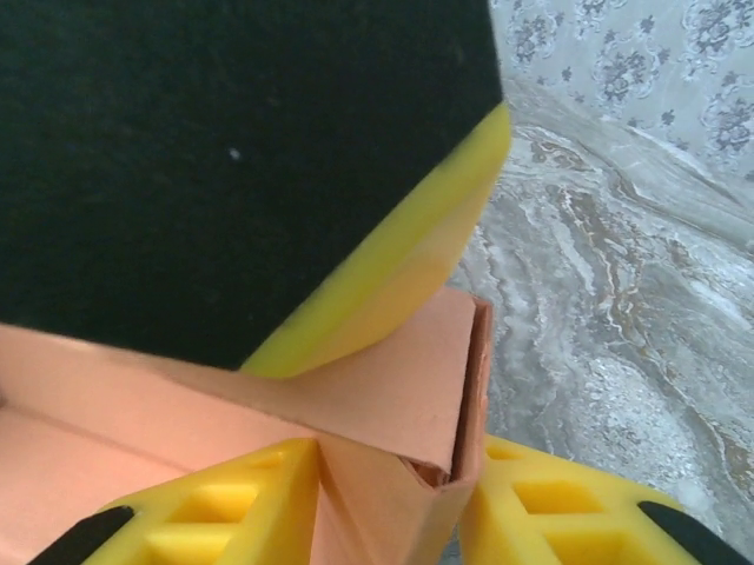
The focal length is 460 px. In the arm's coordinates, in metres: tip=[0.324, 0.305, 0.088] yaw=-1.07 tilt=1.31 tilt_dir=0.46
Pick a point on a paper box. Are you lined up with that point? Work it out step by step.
Paper box: at (103, 423)
Spot straight below the gripper: (383, 457)
Offset right in the image ≈ -0.071 m
Offset up in the image ≈ 0.020 m
Image right, in the arm's axes = (cos(yaw), sin(yaw)) = (cos(-1.07), sin(-1.07)) = (0.480, -0.877)
Image up, in the arm's axes = (-sin(yaw), cos(yaw)) = (0.877, 0.480)
Move = offset right × image right + offset up × image up = -0.071 × (0.480, -0.877) + 0.020 × (0.877, 0.480) = (-0.017, 0.072) m
Target = tip + move = (0.324, 0.305) + (-0.017, 0.072) = (0.307, 0.377) m
Distance to move = √((-0.017)² + 0.072²) = 0.074 m
Lined up (within 0.02 m)? 0.074 ≥ 0.02, so no
